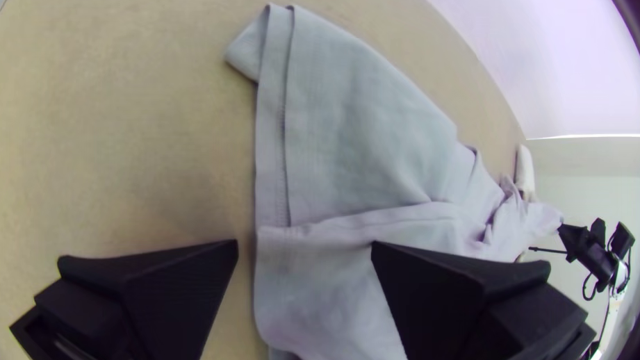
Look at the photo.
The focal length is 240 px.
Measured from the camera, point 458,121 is 243 millimeters away.
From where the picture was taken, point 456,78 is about 251 millimeters away.
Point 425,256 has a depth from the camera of 73 millimeters.
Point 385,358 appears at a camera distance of 118 millimeters.
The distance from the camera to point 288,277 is 113 millimeters.
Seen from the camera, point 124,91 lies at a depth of 80 millimeters.
